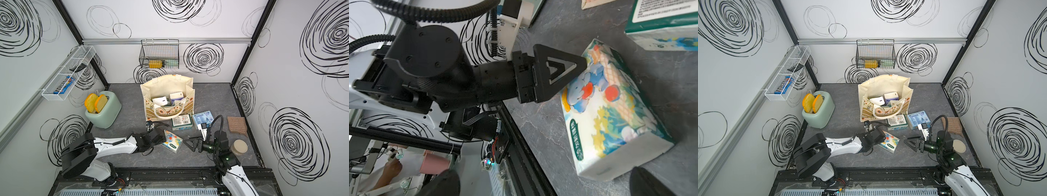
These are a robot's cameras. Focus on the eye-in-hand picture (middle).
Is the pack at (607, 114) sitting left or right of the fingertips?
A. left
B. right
B.
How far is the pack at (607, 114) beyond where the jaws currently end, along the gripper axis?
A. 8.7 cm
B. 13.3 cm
A.
